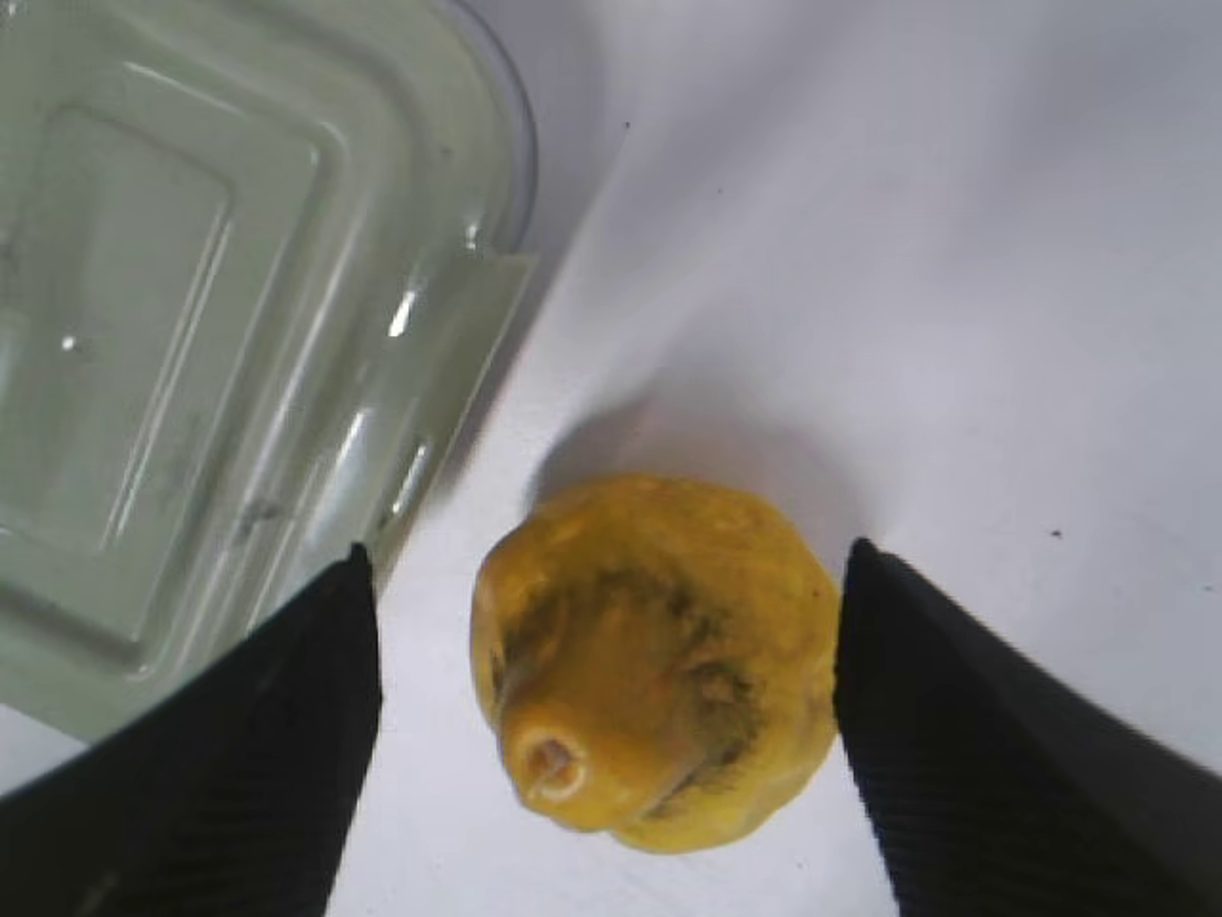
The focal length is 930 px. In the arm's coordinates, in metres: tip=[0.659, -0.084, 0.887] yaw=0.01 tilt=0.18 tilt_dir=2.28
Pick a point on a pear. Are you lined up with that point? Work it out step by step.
Pear: pixel (659, 661)
Going straight down, the gripper lands at: (646, 416)
Offset right in the picture ≈ 0.006 m
Offset up in the picture ≈ -0.026 m
Picture right, in the arm's axes = (cos(yaw), sin(yaw)) = (cos(0.01), sin(0.01)) = (1.000, 0.010)
Picture up, in the arm's axes = (-sin(yaw), cos(yaw)) = (-0.010, 1.000)
Move = offset right * picture right + offset up * picture up = 0.006 * (1.000, 0.010) + (-0.026) * (-0.010, 1.000) = (0.006, -0.026) m
Goal = tip + move = (0.659, -0.084) + (0.006, -0.026) = (0.665, -0.110) m
Distance to move = sqrt(0.006^2 + (-0.026)^2) = 0.027 m
Lined up (within 0.02 m)? 0.027 >= 0.02, so no
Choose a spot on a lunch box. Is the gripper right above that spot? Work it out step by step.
Lunch box: pixel (212, 325)
Going straight down, the gripper lands at: (646, 416)
Offset right in the picture ≈ -0.098 m
Offset up in the picture ≈ 0.019 m
Picture right, in the arm's axes = (cos(yaw), sin(yaw)) = (cos(0.01), sin(0.01)) = (1.000, 0.010)
Picture up, in the arm's axes = (-sin(yaw), cos(yaw)) = (-0.010, 1.000)
Move = offset right * picture right + offset up * picture up = -0.098 * (1.000, 0.010) + 0.019 * (-0.010, 1.000) = (-0.098, 0.018) m
Goal = tip + move = (0.659, -0.084) + (-0.098, 0.018) = (0.561, -0.066) m
Distance to move = sqrt((-0.098)^2 + 0.018^2) = 0.100 m
Lined up (within 0.02 m)? 0.100 >= 0.02, so no
